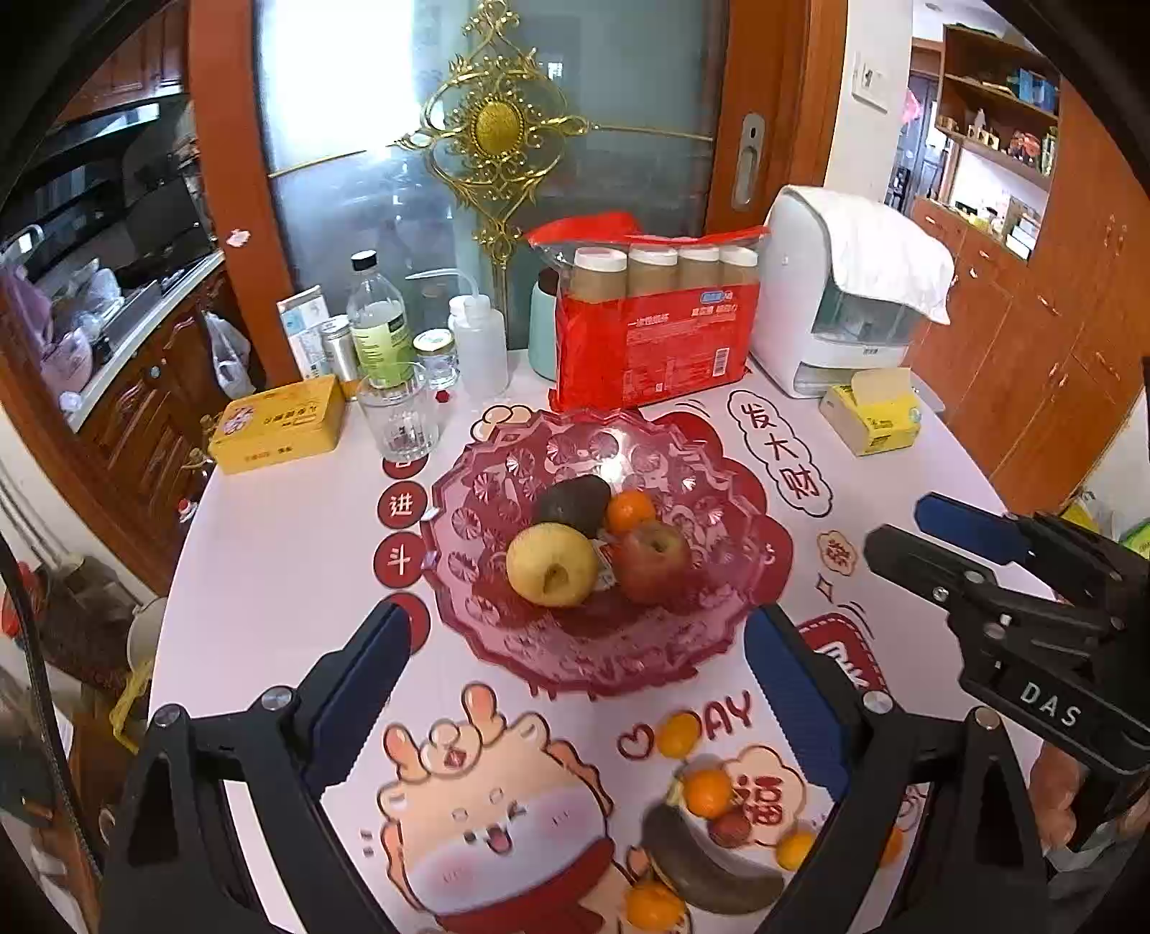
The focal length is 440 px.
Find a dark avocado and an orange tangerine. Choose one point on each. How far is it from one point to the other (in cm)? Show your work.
Dark avocado: pixel (573, 501), depth ≈ 37.6 cm
Orange tangerine: pixel (631, 512), depth ≈ 38.1 cm
Gap in the image plane ≈ 5.1 cm
Depth gap = 38.1 − 37.6 = 0.5 cm
Total distance = √(gap in the image plane² + depth gap²) = √(5.1² + 0.5²) = 5.1 cm
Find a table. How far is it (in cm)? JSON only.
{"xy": [288, 547], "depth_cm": 39.1}
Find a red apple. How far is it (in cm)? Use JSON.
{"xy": [652, 561], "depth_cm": 32.9}
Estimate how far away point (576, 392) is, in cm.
49.2
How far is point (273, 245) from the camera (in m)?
0.414
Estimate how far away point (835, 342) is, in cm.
47.9
